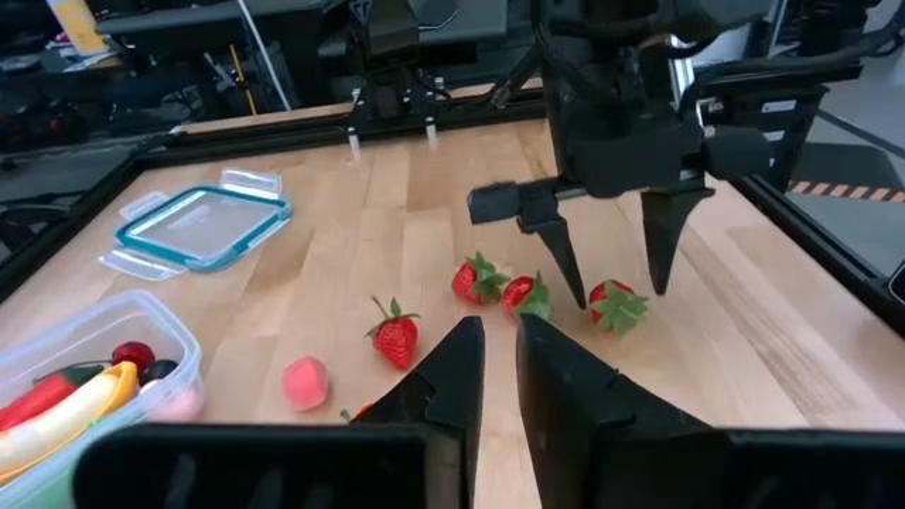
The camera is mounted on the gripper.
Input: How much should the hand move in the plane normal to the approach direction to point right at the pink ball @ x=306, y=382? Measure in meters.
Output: 0.105 m left, 0.114 m down
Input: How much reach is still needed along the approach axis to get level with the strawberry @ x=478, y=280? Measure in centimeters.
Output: 21.7 cm
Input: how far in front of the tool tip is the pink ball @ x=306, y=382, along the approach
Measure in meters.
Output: 0.145 m
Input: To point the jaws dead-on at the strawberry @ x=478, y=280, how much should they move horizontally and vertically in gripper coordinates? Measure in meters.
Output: 0.005 m right, 0.075 m down
